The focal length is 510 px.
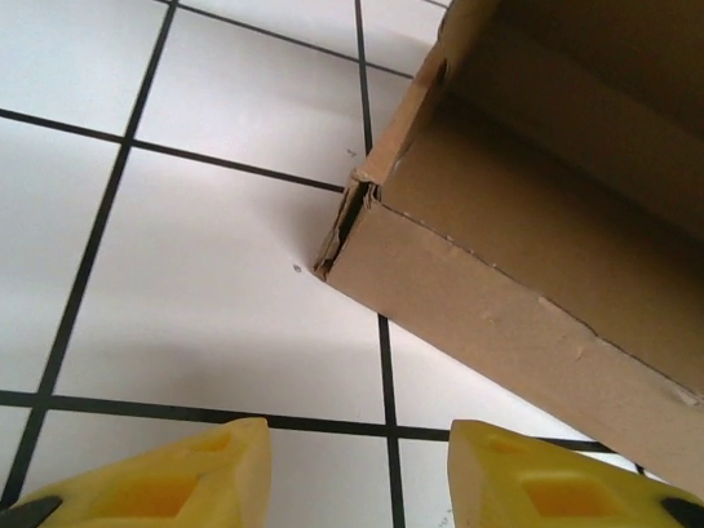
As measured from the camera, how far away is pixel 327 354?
17.0 centimetres

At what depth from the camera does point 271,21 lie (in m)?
0.269

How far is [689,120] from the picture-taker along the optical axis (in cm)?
23.0

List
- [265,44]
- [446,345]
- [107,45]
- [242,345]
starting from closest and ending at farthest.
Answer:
[242,345], [446,345], [107,45], [265,44]

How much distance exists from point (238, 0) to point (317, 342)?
19.9 centimetres

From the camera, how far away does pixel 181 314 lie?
0.159 meters

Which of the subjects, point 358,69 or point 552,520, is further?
point 358,69

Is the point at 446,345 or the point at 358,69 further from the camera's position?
the point at 358,69

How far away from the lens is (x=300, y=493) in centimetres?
14.2

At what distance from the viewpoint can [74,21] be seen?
0.711 feet

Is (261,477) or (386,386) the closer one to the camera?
(261,477)

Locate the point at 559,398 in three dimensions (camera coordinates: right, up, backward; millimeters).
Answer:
(72, -47, -177)

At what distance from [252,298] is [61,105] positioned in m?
0.105

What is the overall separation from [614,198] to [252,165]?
18.9 centimetres

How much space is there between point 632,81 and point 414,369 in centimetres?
16.5

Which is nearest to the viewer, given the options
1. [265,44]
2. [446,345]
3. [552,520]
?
[552,520]

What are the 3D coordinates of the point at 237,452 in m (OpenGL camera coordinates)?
(-0.017, -0.029, -0.077)

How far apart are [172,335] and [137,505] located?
0.285 feet

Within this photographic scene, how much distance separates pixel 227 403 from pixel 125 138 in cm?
10.9

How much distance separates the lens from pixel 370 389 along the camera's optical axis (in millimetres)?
168

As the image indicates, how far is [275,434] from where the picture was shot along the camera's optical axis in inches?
5.87

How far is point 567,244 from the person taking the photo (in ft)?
0.773

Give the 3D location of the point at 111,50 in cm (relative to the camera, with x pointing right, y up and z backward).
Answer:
(-10.2, 9.0, -21.4)
